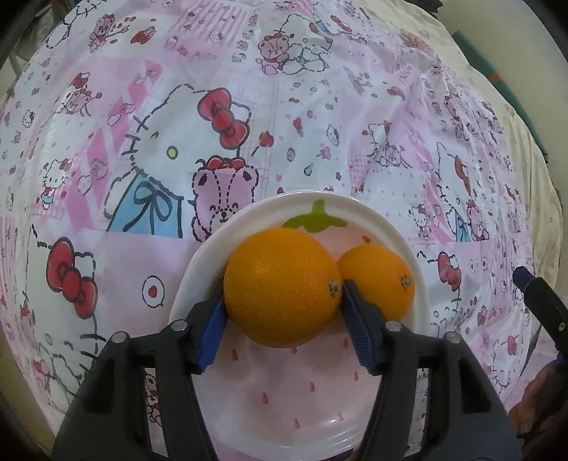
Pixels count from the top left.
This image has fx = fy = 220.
What depth would a depth sensor at the camera report for the pink strawberry-pattern plate at 284,408 in millimeters? Leave out the unit. -> 116
What depth would a depth sensor at the camera report for the smaller orange at 382,280 in millimeters? Leave out the unit. -> 117
What depth would a depth sensor at the camera report for the Hello Kitty cloth at 249,124 in millimeters? Leave out the unit. -> 154
What depth would a depth sensor at the camera report for the spot at pixel 369,196 in millimeters? Leave out the unit. -> 186
What depth would a depth sensor at the camera report for the large orange at 280,285 in millimeters? Leave out the unit. -> 89
What depth would a depth sensor at the camera report for the spot at pixel 234,109 in millimeters? Leave out the unit. -> 153
Let me know the depth of the spot at pixel 213,312. Answer in millimeters. Leave out the unit. -> 87
Which one is closer to the lens, the spot at pixel 407,78 or the spot at pixel 235,217, in this image? -> spot at pixel 235,217
